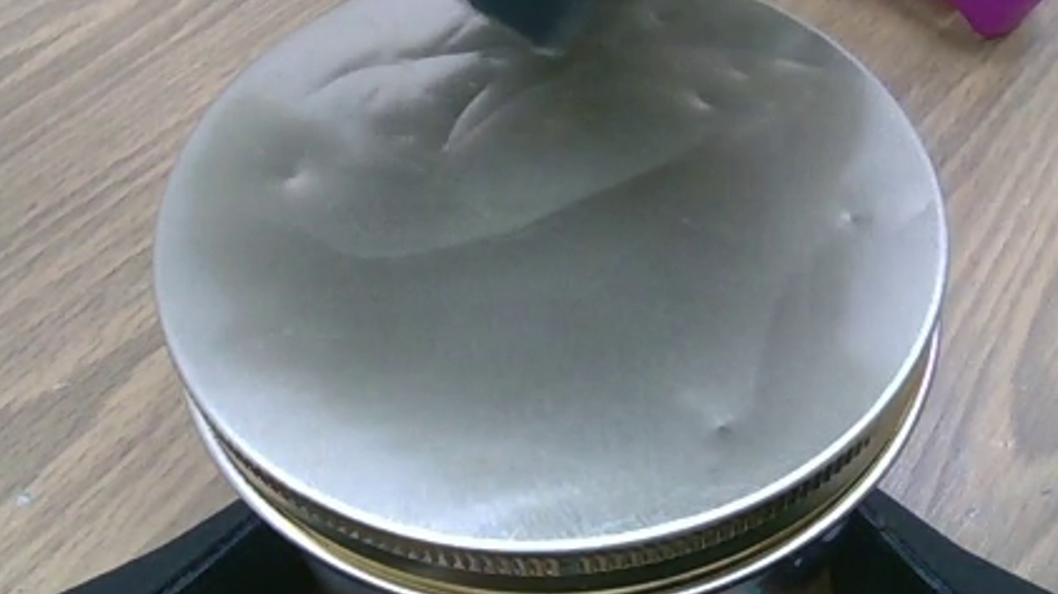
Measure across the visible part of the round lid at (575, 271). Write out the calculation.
Actual size: about 7.7 cm
Edge pixels: (156, 271), (943, 271)
Size in the image = 943 - 156 = 787 px
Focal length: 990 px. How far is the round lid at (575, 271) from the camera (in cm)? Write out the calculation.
Distance from the camera = focal length * actual size / size in the image = 990 * 7.7 / 787 = 9.7 cm
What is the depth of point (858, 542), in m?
0.130
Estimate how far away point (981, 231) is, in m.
0.189
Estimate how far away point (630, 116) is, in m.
0.108
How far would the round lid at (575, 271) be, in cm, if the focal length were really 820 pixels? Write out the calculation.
Distance from the camera = focal length * actual size / size in the image = 820 * 7.7 / 787 = 8.0 cm
